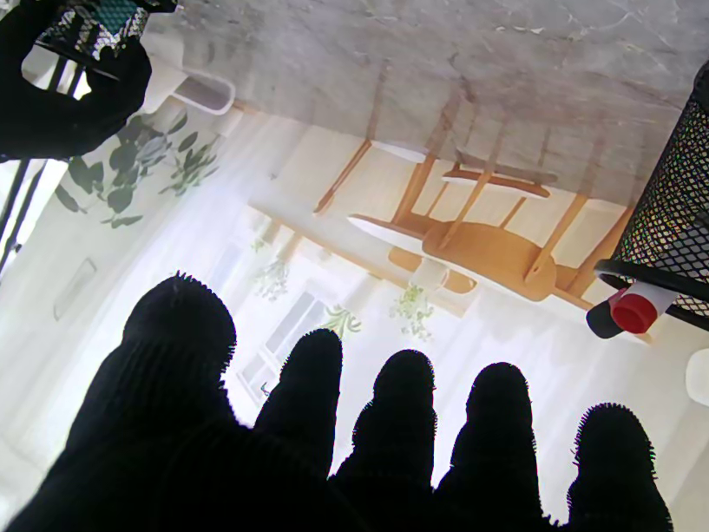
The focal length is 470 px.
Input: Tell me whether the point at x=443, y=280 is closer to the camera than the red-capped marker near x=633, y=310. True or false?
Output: false
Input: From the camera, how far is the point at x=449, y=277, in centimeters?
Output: Its depth is about 51.7 centimeters.
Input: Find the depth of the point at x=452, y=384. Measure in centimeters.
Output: The depth is 45.6 centimeters.
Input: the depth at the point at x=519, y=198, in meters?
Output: The camera is 0.514 meters from the point at x=519, y=198.
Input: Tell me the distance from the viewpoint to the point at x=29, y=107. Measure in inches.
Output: 14.6 inches or so.
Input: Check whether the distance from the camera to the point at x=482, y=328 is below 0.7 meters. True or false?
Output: true
